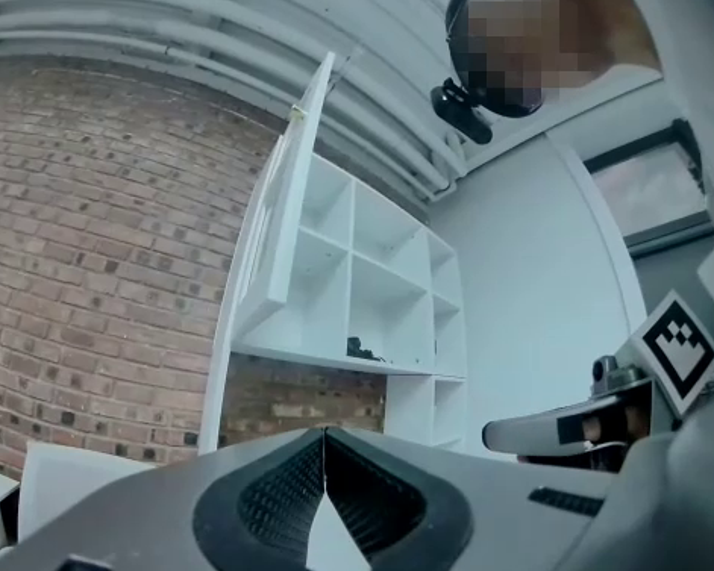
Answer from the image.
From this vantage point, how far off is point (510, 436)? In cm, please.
About 13.2 centimeters.
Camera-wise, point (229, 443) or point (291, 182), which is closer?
Point (291, 182).
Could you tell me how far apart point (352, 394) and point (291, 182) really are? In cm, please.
About 89.3 centimeters.
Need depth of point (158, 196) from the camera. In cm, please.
About 61.5 centimeters.
